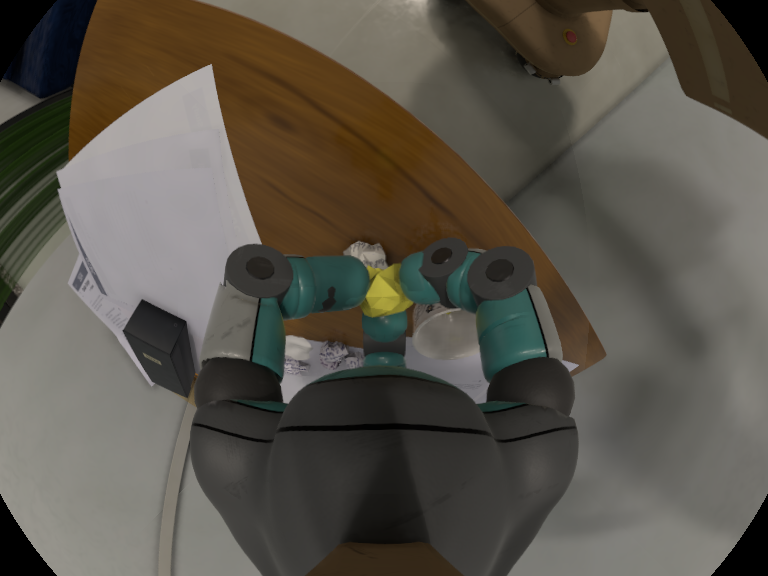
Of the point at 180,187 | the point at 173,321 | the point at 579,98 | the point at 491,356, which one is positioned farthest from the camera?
the point at 579,98

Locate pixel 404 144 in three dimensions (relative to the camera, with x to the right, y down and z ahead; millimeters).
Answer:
(14, -97, 159)

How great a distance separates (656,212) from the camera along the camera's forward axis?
1.339 feet

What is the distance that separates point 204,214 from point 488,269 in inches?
9.03

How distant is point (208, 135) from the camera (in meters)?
0.141

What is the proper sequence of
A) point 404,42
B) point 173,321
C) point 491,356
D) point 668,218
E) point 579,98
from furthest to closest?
point 579,98 > point 404,42 > point 668,218 > point 173,321 > point 491,356

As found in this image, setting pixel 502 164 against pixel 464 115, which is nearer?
pixel 464 115

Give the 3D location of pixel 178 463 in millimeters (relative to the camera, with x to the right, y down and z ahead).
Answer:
(-412, 352, 326)

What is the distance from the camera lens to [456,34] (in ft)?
1.719

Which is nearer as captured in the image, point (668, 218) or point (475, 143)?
point (668, 218)

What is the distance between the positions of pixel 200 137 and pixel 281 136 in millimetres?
69

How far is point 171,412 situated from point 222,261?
1.454ft

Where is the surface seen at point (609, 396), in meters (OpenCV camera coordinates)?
(0.492, 0.237, 0.388)

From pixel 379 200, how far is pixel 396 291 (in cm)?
10.5

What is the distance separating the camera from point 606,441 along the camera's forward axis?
0.343m

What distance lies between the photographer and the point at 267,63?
0.369 feet

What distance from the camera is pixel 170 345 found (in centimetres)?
26.4

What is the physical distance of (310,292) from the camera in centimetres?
8.6

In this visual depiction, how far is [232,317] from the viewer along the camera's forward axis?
0.201ft

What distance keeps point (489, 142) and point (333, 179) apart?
86.4 centimetres

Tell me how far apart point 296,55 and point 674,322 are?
74.3 centimetres

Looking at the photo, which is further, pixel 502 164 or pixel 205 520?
pixel 502 164

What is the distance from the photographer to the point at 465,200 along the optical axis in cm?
18.8
